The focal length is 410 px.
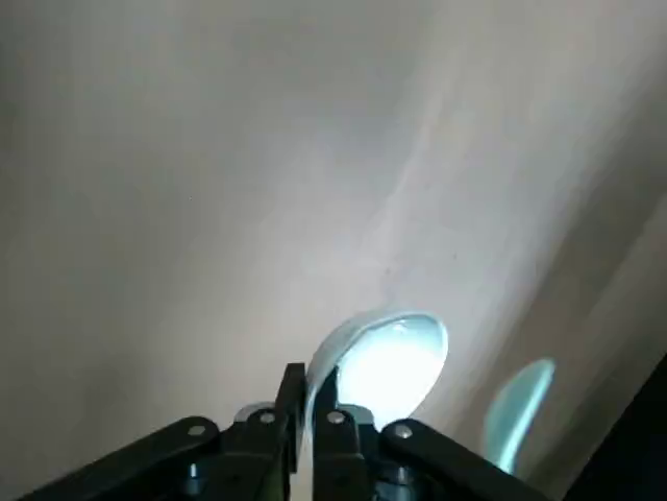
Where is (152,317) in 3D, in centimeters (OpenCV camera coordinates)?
(-13.2, 4.4, 29.1)

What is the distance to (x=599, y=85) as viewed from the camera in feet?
1.400

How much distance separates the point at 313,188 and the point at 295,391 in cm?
20.4

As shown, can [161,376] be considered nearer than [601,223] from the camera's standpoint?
Yes

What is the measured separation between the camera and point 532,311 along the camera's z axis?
567 millimetres

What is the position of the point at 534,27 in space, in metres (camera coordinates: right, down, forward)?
(0.173, -0.199, 0.349)

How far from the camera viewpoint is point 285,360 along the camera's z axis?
0.372 metres

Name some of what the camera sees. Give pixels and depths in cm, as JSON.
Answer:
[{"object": "small white round crucible", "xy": [388, 360], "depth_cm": 15.8}]

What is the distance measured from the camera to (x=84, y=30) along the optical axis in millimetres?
204

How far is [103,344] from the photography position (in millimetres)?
281

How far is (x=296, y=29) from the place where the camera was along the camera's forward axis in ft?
0.834

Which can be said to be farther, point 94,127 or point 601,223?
point 601,223

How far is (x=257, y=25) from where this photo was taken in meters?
0.242

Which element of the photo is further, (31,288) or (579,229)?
(579,229)

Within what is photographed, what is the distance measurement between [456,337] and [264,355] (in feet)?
0.842

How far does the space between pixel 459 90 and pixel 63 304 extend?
336 millimetres

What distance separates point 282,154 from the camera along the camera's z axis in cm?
28.6

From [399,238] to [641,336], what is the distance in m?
0.791
